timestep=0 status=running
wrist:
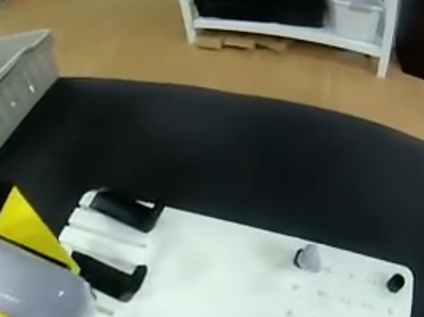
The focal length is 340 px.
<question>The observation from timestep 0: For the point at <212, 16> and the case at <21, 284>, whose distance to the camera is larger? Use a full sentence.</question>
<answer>Between the point at <212, 16> and the case at <21, 284>, the more distant from the lens is the point at <212, 16>.</answer>
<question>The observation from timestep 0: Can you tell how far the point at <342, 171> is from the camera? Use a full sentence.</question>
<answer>Along the camera's viewing axis, the point at <342, 171> is 305 mm out.</answer>
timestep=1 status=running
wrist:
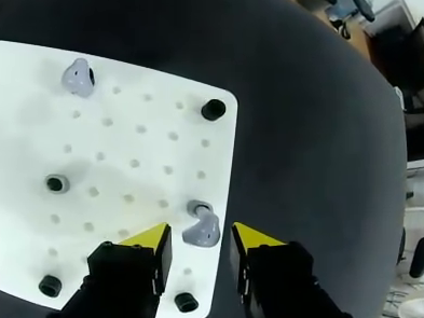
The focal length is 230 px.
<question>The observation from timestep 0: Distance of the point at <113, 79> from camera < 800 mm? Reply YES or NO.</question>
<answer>YES</answer>
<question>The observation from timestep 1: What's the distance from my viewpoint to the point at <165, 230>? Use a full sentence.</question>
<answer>The point at <165, 230> is at a depth of 100 mm.</answer>
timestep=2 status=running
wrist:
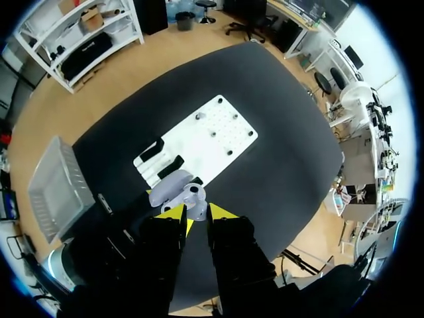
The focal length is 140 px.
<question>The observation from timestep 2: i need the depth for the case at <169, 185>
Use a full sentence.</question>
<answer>As far as I can tell, the case at <169, 185> is 123 mm from the camera.</answer>
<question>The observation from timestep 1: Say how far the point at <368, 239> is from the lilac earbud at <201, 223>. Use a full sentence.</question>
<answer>The actual distance between the point at <368, 239> and the lilac earbud at <201, 223> is close to 242 mm.</answer>
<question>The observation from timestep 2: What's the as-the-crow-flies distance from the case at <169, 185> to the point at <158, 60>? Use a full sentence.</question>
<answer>Measured point to point, the case at <169, 185> and the point at <158, 60> are 1623 mm apart.</answer>
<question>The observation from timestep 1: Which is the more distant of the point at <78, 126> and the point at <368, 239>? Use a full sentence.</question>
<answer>Of the point at <78, 126> and the point at <368, 239>, the more distant from the viewpoint is the point at <368, 239>.</answer>
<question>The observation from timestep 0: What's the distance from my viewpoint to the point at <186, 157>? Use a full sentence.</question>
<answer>The point at <186, 157> sits 326 mm from the camera.</answer>
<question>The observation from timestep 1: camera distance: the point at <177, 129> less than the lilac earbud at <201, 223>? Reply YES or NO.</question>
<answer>NO</answer>
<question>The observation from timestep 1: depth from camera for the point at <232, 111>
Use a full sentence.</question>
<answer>Seen from the camera, the point at <232, 111> lies at a depth of 154 mm.</answer>
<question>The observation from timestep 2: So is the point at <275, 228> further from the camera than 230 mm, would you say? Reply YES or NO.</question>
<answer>YES</answer>
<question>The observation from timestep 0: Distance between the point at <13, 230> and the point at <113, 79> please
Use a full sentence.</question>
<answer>A string stretched from the point at <13, 230> to the point at <113, 79> would measure 362 mm.</answer>
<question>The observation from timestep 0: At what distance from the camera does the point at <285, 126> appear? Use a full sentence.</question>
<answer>As far as I can tell, the point at <285, 126> is 350 mm from the camera.</answer>
